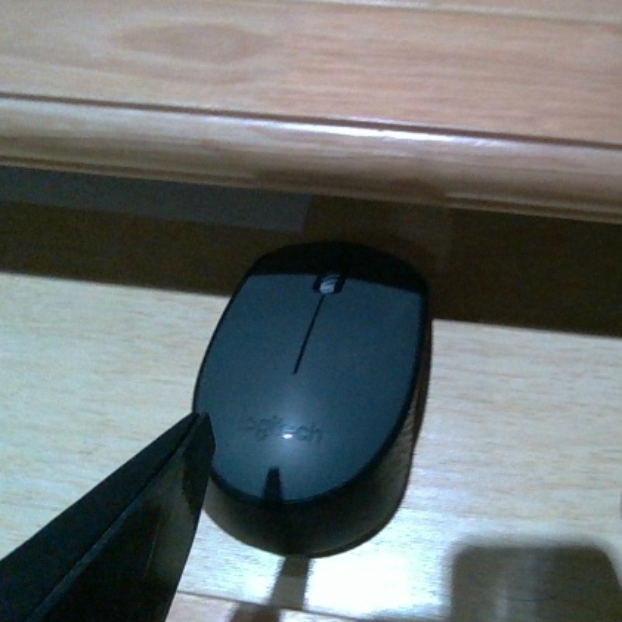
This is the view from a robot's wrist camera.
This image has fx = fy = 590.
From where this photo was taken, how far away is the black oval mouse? Approx. 155 millimeters.
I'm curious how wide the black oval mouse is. Approx. 58 millimeters.
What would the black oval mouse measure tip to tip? Approx. 90 millimeters.
